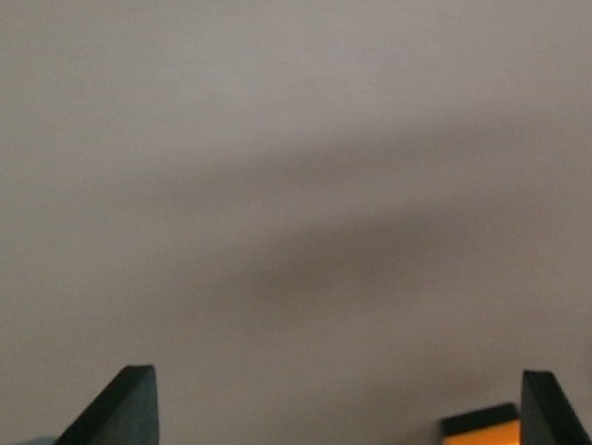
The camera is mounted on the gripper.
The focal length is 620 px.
Question: From this vantage point, how far off is pixel (483, 391)?
Answer: The camera is 551 millimetres from pixel (483, 391).

Question: please estimate depth for pixel (589, 142)
Answer: Around 501 millimetres.

Question: How far into the scene is pixel (506, 137), counting from the camera?
Answer: Estimated at 502 millimetres.

Question: How far does pixel (127, 195) lie from the point of view of this shot?
Answer: 524 millimetres from the camera.

Question: In this picture, how far from the camera is pixel (42, 367)?
Answer: It's roughly 556 millimetres from the lens.

Question: Could you estimate how far pixel (363, 429) is from the camera?
Answer: Pixel (363, 429) sits about 561 millimetres away.

